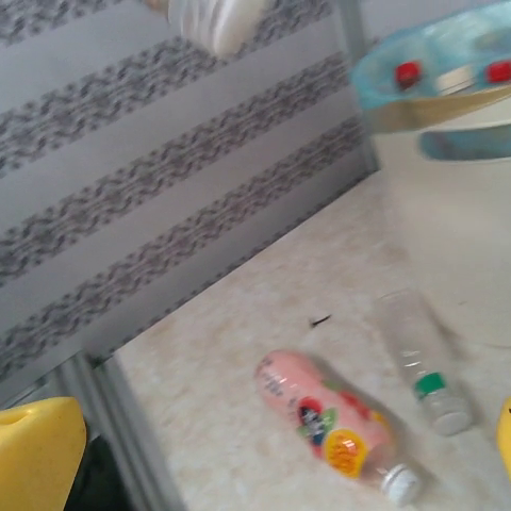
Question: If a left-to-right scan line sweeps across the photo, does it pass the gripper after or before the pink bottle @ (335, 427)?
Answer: Before

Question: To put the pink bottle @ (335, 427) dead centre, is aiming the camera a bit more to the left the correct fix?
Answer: No

